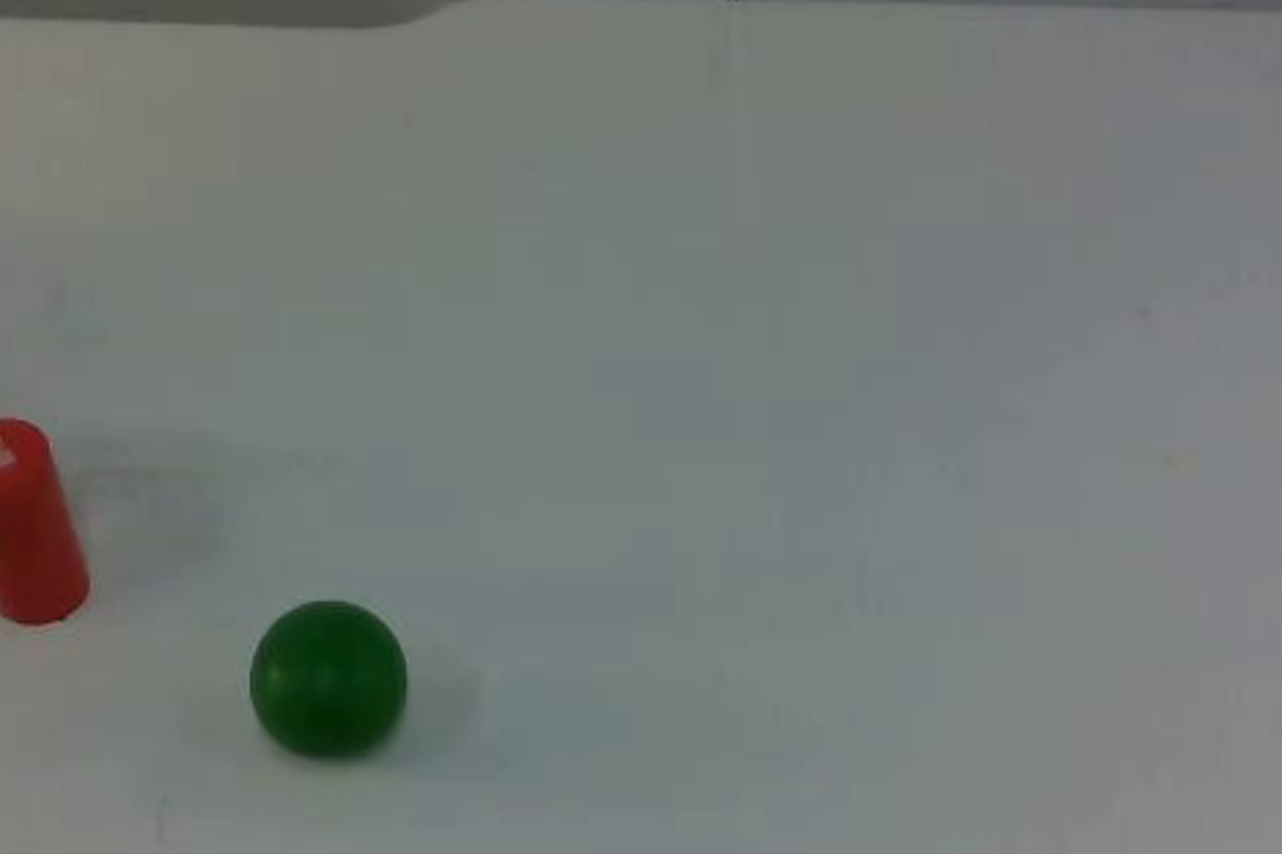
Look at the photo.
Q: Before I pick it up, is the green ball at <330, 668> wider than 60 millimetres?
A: no
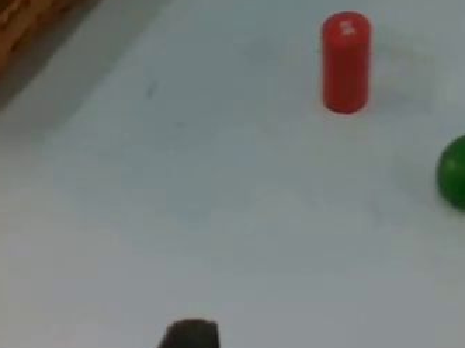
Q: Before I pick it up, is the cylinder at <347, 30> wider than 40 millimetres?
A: no
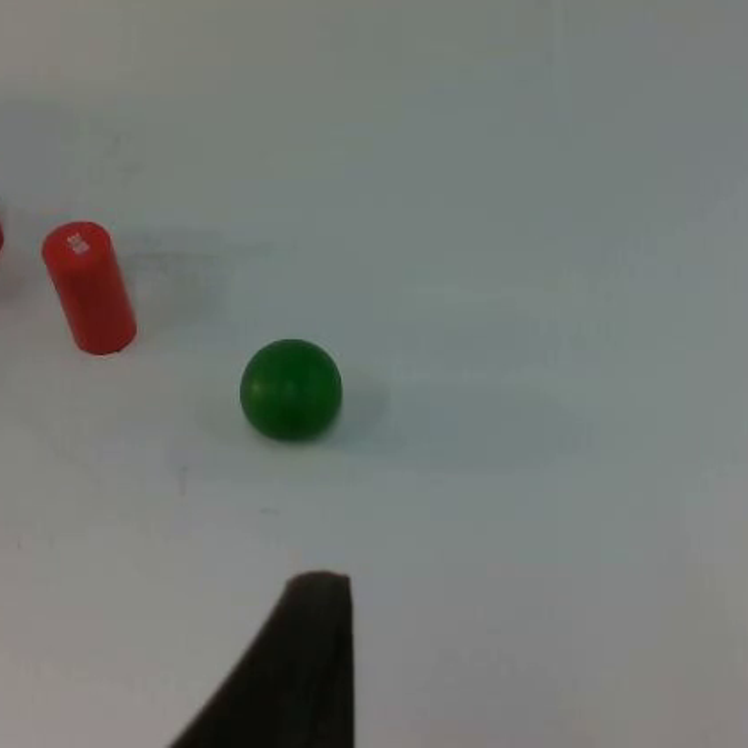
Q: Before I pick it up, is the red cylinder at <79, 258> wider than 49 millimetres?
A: no
